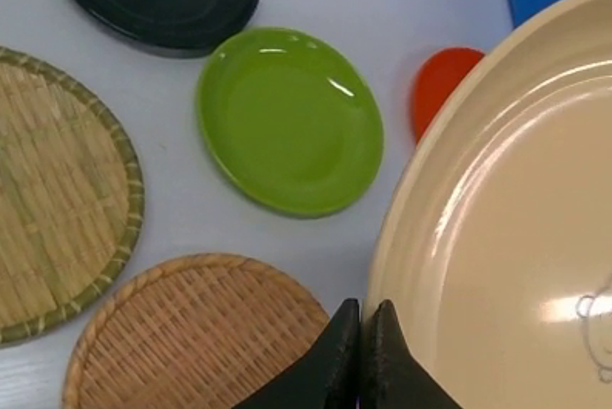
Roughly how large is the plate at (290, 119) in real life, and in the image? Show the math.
Physical size ≈ 15.0 cm
Edge pixels: (227, 41), (352, 201)
Size in pixels = √((352 − 227)² + (201 − 41)²) = 203 px
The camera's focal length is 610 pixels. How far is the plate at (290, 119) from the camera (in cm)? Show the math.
Distance = focal length × physical size ÷ size in pixels = 610 × 15.0 ÷ 203 = 45.1 cm
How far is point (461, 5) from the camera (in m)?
0.61
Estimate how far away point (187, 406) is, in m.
0.37
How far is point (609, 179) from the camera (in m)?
0.18
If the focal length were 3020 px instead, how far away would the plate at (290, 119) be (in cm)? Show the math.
Distance = focal length × physical size ÷ size in pixels = 3020 × 15.0 ÷ 203 = 223.2 cm
